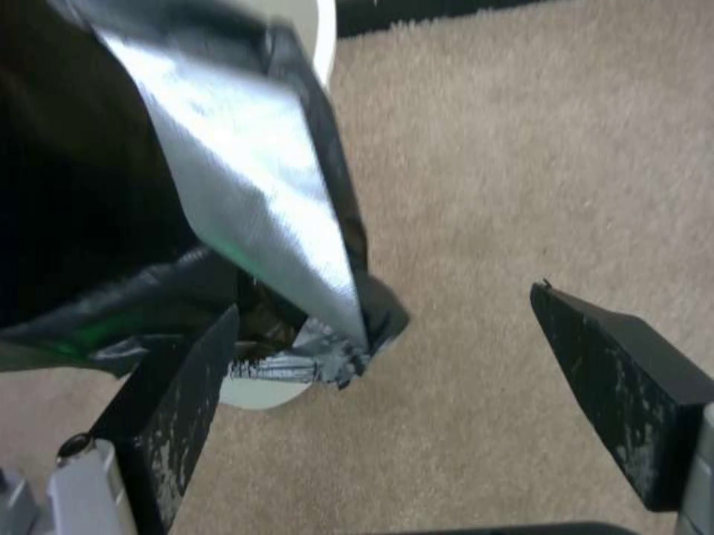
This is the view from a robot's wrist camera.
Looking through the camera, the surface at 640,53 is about 50 centimeters away.
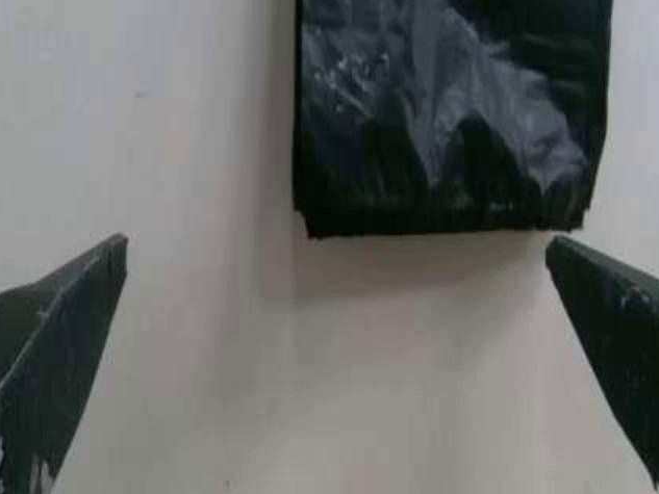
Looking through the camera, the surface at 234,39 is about 50 centimeters away.
